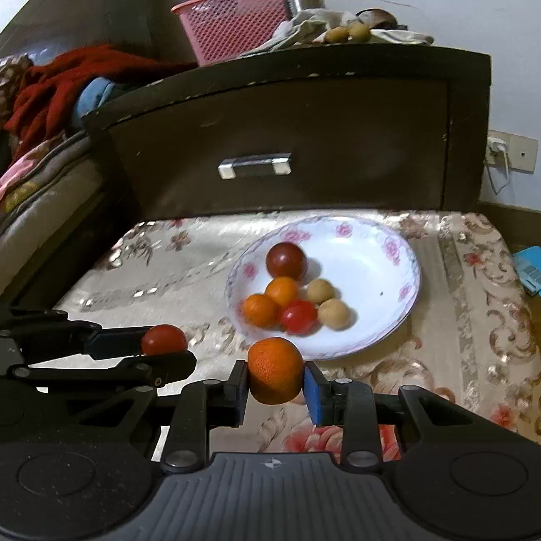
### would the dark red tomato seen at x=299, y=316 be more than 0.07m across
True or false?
false

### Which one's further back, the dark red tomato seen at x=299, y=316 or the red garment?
The red garment.

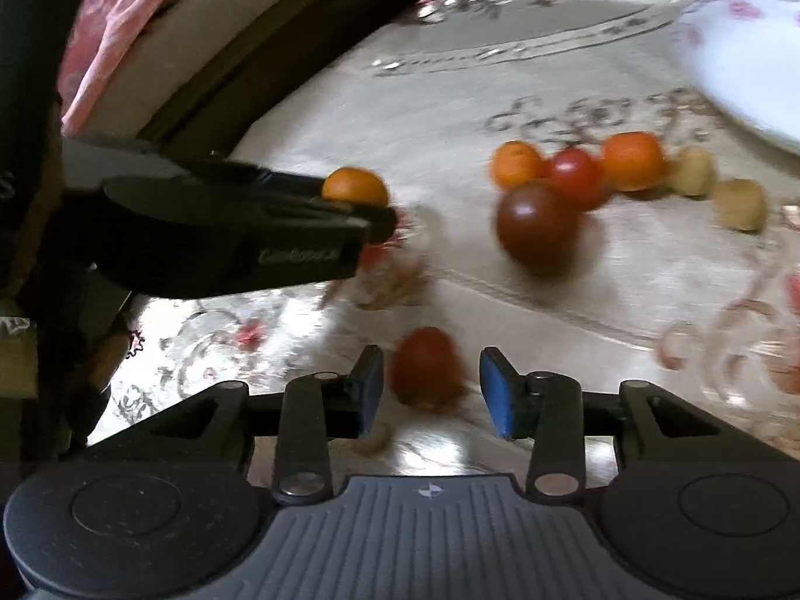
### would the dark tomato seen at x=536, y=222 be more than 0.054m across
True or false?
false

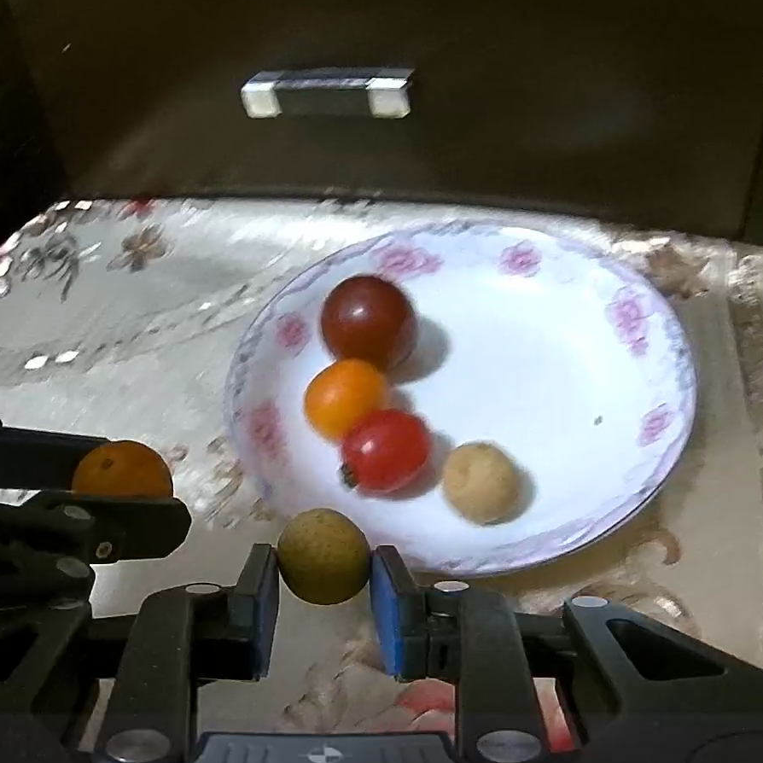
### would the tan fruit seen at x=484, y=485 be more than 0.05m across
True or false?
false

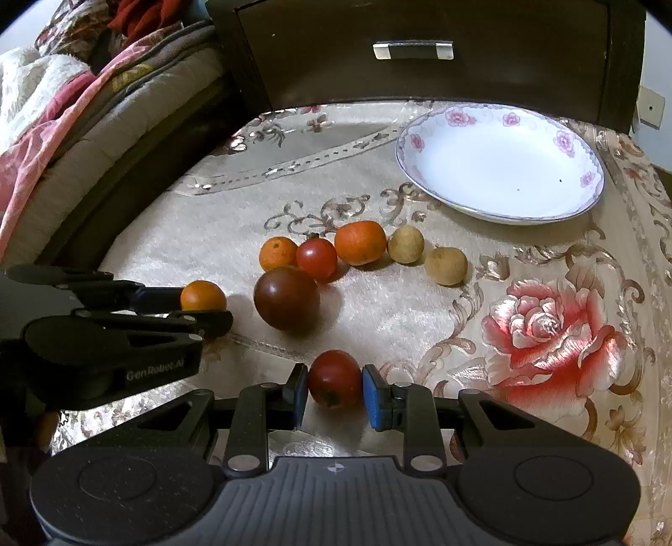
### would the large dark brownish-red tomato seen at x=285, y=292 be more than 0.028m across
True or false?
true

